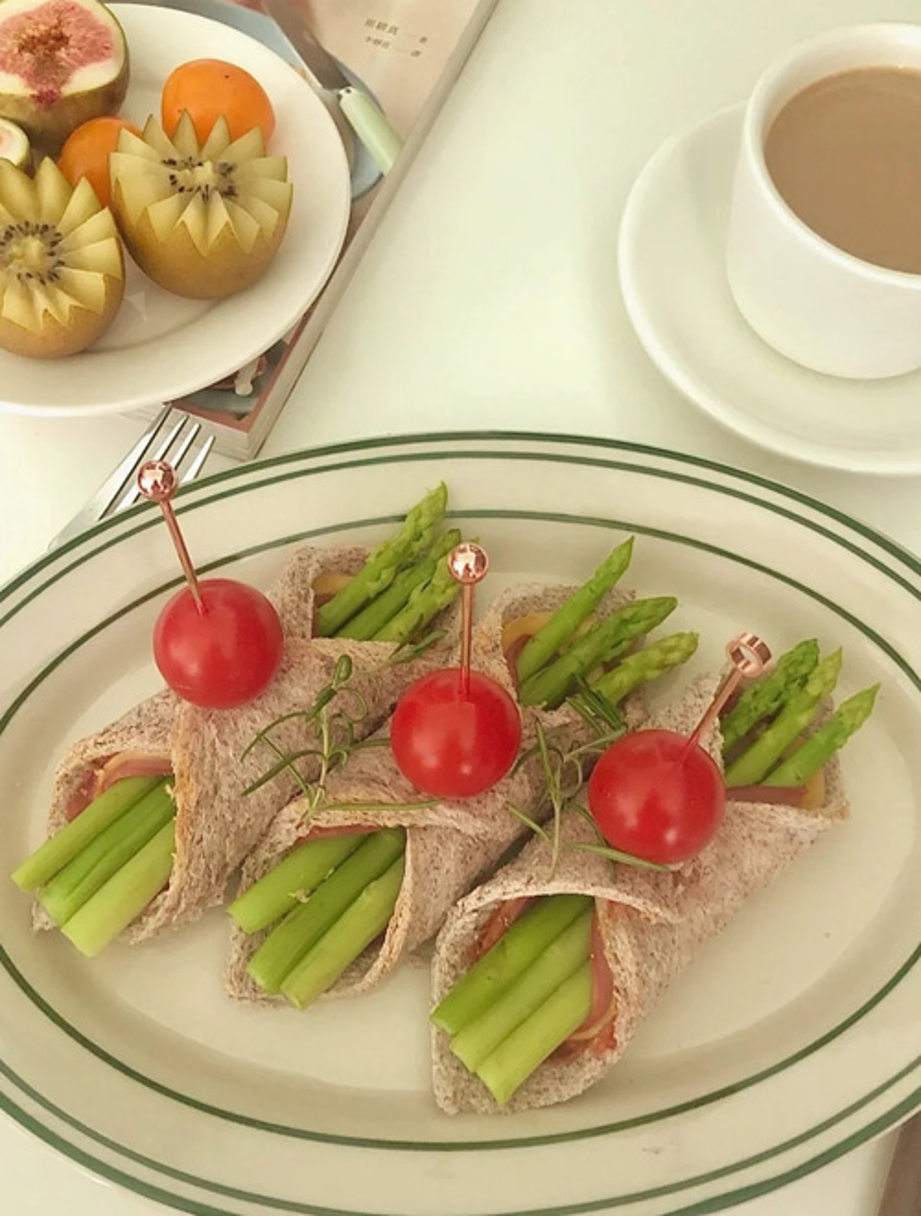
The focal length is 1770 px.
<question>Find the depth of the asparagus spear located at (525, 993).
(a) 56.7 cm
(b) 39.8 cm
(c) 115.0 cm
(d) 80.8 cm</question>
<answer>b</answer>
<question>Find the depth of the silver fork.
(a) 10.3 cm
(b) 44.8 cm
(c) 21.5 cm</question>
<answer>b</answer>
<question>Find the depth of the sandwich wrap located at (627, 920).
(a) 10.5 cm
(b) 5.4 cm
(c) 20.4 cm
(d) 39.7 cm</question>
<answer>d</answer>
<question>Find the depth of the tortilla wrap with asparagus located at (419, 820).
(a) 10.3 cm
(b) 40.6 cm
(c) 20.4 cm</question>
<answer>b</answer>
